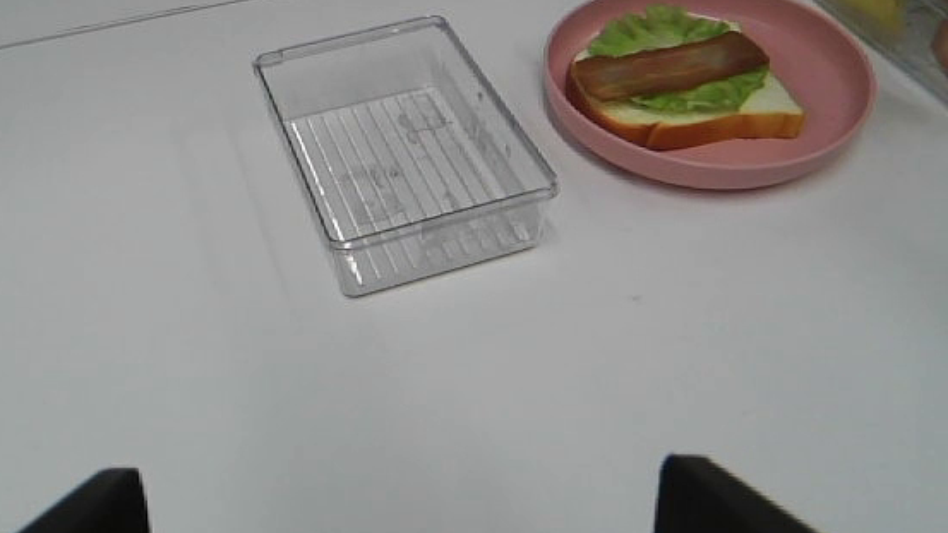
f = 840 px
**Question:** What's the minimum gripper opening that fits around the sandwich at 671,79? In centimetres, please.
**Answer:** 13.1cm.

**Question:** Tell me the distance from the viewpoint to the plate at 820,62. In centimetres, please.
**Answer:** 58.2cm.

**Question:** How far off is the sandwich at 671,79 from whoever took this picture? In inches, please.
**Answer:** 21.6in.

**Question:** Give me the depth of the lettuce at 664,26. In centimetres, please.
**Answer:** 59.6cm.

